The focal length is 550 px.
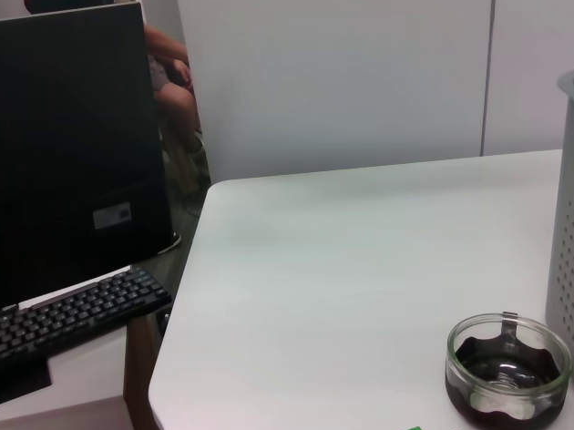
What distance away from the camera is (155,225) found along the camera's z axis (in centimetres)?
78.2

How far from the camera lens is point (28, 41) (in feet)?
1.927

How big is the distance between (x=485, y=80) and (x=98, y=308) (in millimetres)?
627

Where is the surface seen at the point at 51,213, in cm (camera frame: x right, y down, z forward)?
(-29.0, -0.2, 69.1)

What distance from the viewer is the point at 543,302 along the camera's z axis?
45.5 centimetres

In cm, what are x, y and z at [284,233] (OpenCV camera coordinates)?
(-0.2, 2.0, 60.2)

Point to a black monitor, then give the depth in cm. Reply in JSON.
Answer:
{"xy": [75, 142], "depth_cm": 66.2}

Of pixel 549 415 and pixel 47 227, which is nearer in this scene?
pixel 549 415

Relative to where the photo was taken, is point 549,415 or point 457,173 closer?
point 549,415

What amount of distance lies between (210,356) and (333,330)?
101mm

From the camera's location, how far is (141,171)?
0.726 m

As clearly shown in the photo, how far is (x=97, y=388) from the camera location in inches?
28.03

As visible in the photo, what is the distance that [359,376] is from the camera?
0.403m

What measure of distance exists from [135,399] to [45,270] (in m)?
0.208

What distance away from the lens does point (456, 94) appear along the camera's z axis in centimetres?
73.6

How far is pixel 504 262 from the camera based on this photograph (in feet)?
1.673

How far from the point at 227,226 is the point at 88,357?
304 mm
